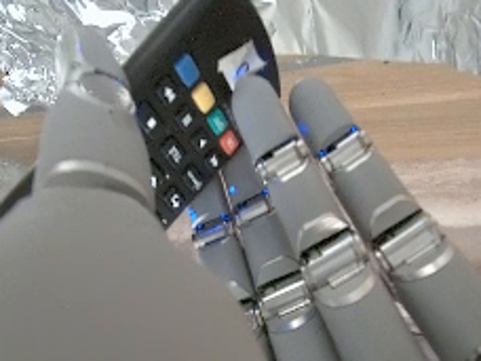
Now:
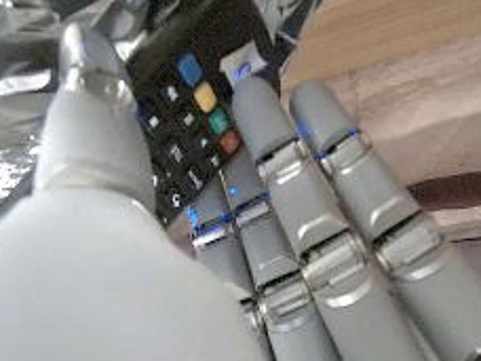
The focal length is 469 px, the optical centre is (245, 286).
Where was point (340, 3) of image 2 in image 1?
hidden
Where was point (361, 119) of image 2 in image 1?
hidden
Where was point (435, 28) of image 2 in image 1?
[411, 147]
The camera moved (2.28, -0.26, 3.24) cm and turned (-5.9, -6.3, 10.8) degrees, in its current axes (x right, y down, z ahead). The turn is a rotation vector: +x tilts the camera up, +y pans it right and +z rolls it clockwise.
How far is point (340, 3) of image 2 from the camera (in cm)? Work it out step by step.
In image 1: hidden, so can't triangulate
Depth by eye ~ 41.9 cm
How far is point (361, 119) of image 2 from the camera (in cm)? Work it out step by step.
In image 1: hidden, so can't triangulate
Depth by eye ~ 59.0 cm
